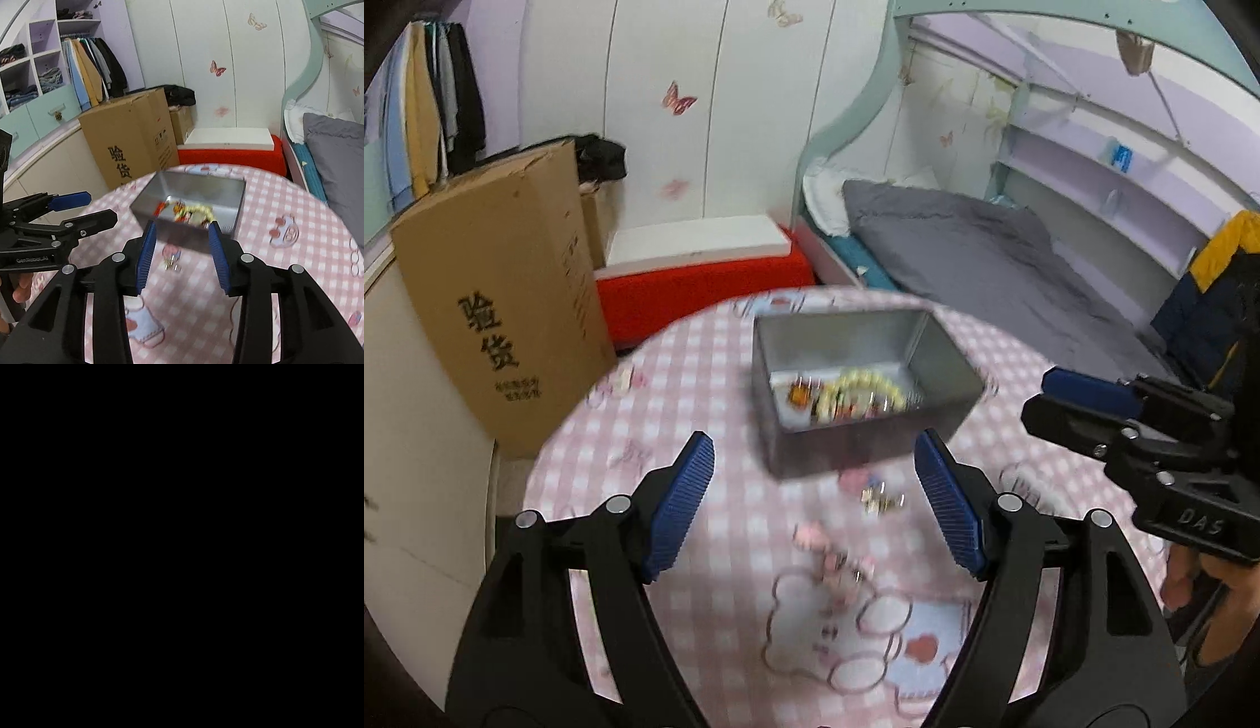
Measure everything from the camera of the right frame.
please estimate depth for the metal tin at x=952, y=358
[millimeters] 244 millimeters.
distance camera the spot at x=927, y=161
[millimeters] 1422 millimeters.
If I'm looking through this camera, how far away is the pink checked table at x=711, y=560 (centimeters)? 16.4 centimeters.
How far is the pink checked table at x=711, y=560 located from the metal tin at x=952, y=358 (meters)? 0.213 meters.
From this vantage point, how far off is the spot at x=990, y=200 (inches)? 65.9 inches.
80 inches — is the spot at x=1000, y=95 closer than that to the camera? Yes.
